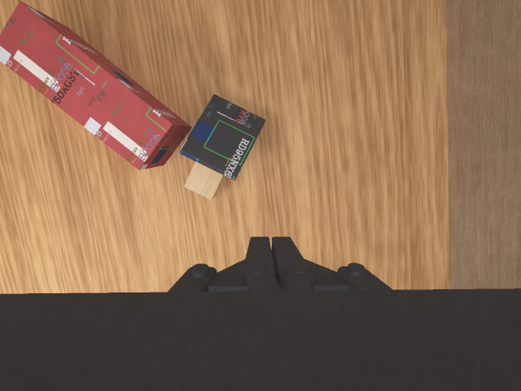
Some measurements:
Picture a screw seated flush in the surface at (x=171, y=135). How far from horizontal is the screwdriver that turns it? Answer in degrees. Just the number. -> 0
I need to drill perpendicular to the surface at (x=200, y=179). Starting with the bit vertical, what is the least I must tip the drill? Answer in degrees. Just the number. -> 0
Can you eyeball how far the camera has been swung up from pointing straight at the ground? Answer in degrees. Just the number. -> 10
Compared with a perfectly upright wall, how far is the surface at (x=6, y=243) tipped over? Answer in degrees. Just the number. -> 90
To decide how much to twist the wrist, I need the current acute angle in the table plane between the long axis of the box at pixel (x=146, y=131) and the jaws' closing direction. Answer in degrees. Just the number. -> 38
